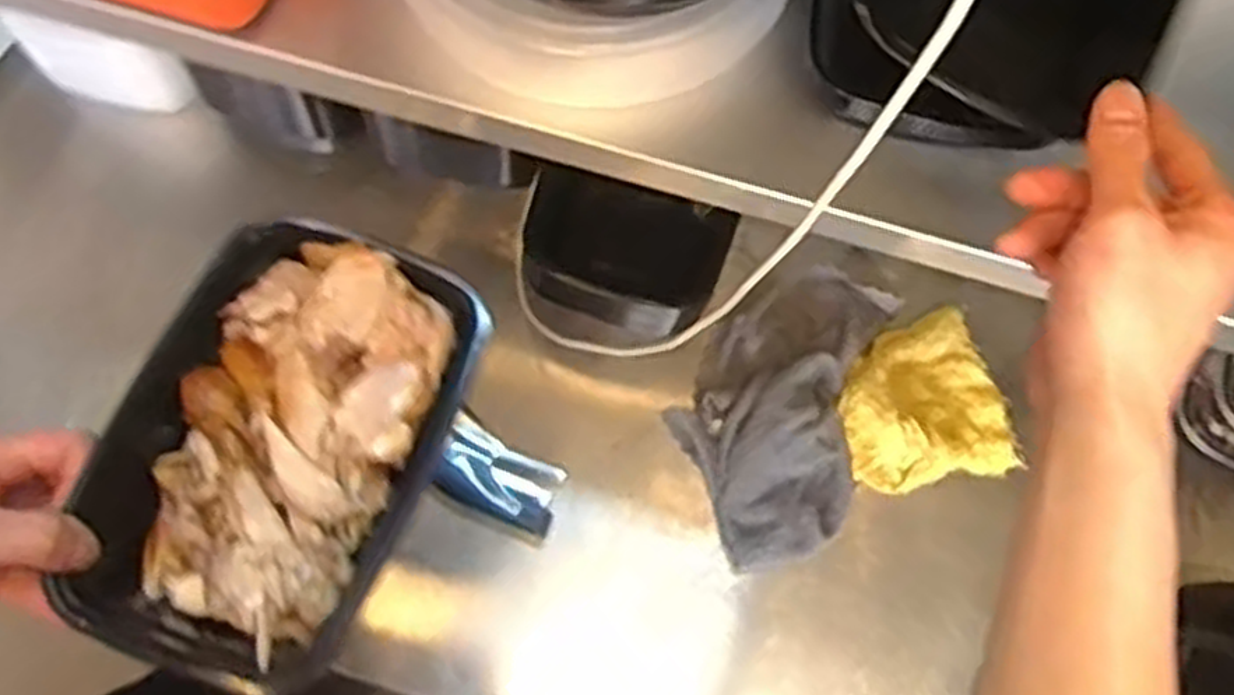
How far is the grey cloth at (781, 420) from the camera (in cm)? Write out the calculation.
Edge pixels: (812, 268), (740, 574)
True span ≈ 23.2 cm
Span in the image = √((812 - 740)² + (574 - 268)²) = 314 px
Focal length ≈ 1030 px
Distance from the camera = focal length × true span / span in the image = 1030 × 23.2 / 314 = 76.1 cm
